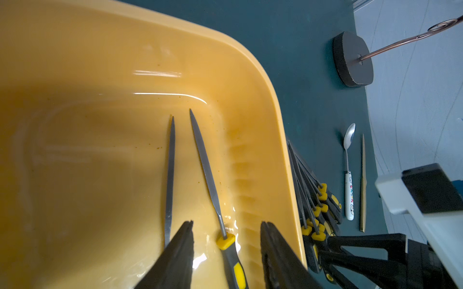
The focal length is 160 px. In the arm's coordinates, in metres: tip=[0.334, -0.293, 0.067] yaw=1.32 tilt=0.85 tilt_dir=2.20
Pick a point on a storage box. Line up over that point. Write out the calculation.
Storage box: pixel (250, 82)
Where the gripper would land: (192, 211)
Error right in the picture ≈ 0.018 m
Error up in the picture ≈ 0.093 m
Picture right, in the arm's axes = (cos(yaw), sin(yaw)) = (cos(1.32), sin(1.32)) = (0.248, 0.969)
Picture up, in the arm's axes = (-sin(yaw), cos(yaw)) = (-0.969, 0.248)
Move = error right × picture right + error up × picture up = 0.018 × (0.248, 0.969) + 0.093 × (-0.969, 0.248) = (-0.086, 0.041) m
Target = tip + move = (0.334, -0.293) + (-0.086, 0.041) = (0.248, -0.252) m
Distance to move = √((-0.086)² + 0.041²) = 0.095 m
Lined up before moving (within 0.02 m)? 0.095 ≥ 0.02, so no
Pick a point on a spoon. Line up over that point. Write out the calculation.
Spoon: pixel (349, 198)
Where the gripper would land: (192, 211)
Error right in the picture ≈ 0.316 m
Error up in the picture ≈ -0.022 m (measured in the arm's xy plane; from this camera angle, the point appears above the landing spot)
Picture right, in the arm's axes = (cos(yaw), sin(yaw)) = (cos(1.32), sin(1.32)) = (0.248, 0.969)
Picture up, in the arm's axes = (-sin(yaw), cos(yaw)) = (-0.969, 0.248)
Move = error right × picture right + error up × picture up = 0.316 × (0.248, 0.969) + (-0.022) × (-0.969, 0.248) = (0.100, 0.301) m
Target = tip + move = (0.334, -0.293) + (0.100, 0.301) = (0.434, 0.008) m
Distance to move = √(0.100² + 0.301²) = 0.317 m
Lined up before moving (within 0.02 m)? 0.317 ≥ 0.02, so no
